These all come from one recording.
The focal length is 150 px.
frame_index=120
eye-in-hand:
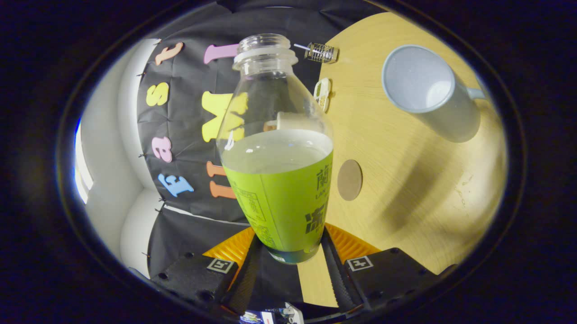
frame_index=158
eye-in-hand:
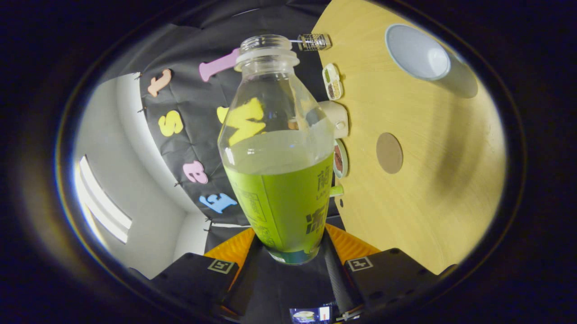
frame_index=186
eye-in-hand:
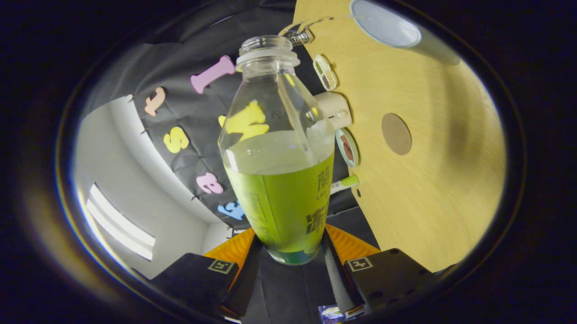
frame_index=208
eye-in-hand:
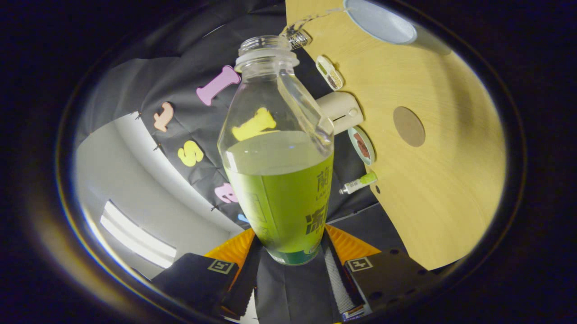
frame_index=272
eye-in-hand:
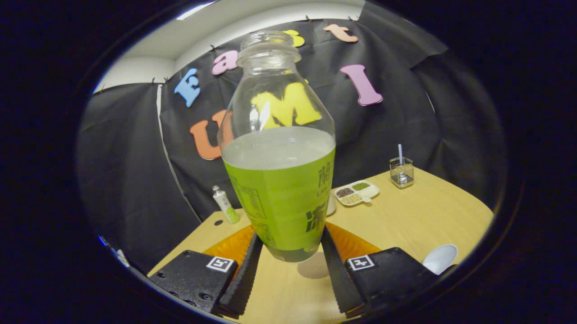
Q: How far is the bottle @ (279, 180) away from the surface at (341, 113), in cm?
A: 70.9 cm
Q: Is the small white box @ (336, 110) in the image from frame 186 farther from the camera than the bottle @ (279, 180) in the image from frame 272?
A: Yes
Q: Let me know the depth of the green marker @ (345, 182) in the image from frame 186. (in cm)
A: 66.2 cm
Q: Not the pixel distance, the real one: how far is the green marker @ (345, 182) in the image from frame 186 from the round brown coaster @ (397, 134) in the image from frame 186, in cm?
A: 43.2 cm
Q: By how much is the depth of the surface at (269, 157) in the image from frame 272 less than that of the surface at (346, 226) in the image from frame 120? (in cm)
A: 22.8 cm
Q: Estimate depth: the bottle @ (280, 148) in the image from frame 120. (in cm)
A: 6.0 cm
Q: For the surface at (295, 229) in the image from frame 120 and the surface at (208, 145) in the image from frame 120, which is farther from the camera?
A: The surface at (208, 145) in the image from frame 120
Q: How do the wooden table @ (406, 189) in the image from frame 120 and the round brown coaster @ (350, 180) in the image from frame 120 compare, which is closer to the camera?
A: The wooden table
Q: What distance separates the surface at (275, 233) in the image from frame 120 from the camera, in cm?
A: 8.4 cm
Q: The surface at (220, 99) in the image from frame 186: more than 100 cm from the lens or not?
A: No
